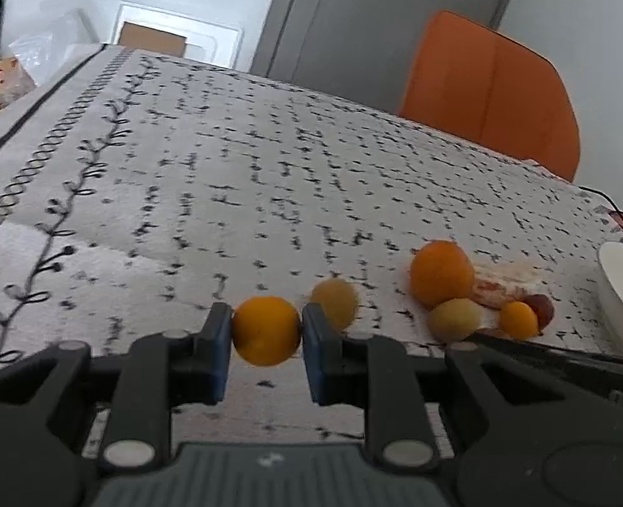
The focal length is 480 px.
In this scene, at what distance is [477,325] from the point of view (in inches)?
9.67

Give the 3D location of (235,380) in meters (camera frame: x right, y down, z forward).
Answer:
(-0.030, 0.052, 0.188)

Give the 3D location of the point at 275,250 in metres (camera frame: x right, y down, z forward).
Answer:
(-0.020, -0.002, 0.265)

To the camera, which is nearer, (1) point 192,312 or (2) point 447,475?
(2) point 447,475

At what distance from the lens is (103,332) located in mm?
178

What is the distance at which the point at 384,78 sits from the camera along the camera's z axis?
5.671 ft

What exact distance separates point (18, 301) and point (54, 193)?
81 millimetres

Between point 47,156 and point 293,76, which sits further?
point 293,76

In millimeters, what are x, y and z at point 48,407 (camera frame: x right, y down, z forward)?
(-42, 27, 67)

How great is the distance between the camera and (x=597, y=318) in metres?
0.34

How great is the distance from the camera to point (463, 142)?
586 millimetres

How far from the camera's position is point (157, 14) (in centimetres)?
144.5

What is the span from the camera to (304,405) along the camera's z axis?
0.627 feet

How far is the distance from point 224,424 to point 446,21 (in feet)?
2.64

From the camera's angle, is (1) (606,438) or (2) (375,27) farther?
(2) (375,27)

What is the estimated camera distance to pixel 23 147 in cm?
25.1

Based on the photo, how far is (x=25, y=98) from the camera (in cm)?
30.2

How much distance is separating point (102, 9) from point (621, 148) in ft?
5.65

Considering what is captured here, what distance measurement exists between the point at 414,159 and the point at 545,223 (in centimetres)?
16.1

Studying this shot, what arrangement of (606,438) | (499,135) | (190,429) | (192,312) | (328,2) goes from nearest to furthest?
(606,438) → (190,429) → (192,312) → (499,135) → (328,2)

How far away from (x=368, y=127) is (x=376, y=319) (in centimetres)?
29.8

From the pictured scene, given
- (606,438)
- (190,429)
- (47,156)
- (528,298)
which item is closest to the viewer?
(606,438)

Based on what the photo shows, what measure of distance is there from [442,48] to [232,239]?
65.1cm
